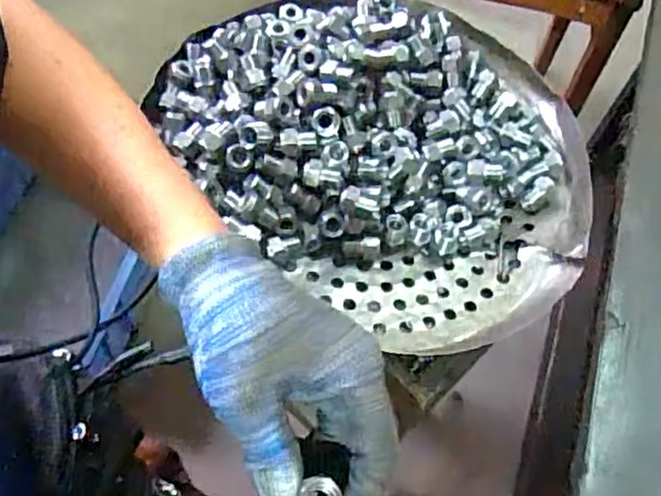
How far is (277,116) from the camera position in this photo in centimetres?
52.3

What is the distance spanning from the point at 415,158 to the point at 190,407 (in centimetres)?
65.6

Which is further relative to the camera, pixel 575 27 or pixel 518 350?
pixel 575 27

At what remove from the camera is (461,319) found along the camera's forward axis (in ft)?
1.72

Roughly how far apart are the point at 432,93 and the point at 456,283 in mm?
173

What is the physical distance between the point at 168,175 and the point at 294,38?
0.29m

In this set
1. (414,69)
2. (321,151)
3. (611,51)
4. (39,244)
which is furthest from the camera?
(39,244)

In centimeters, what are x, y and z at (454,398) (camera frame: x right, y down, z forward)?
(19.1, 23.2, 102.6)

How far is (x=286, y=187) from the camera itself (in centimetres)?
52.3

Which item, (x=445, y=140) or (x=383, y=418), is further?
(x=445, y=140)

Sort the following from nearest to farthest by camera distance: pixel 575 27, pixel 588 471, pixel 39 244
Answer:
pixel 588 471 < pixel 39 244 < pixel 575 27

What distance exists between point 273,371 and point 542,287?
331mm

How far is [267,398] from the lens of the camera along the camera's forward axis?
0.27 m

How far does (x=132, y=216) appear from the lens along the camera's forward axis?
299 mm

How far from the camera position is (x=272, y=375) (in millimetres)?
264

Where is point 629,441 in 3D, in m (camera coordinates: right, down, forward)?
(0.196, 0.126, 0.433)

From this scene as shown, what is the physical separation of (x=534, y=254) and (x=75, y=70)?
385 mm

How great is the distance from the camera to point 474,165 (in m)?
0.56

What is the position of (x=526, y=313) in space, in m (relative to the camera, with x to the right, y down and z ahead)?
(0.150, 0.051, 0.509)

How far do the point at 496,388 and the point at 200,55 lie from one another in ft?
2.23

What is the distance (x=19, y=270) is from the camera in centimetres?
113.3

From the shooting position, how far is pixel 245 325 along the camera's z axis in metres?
0.27
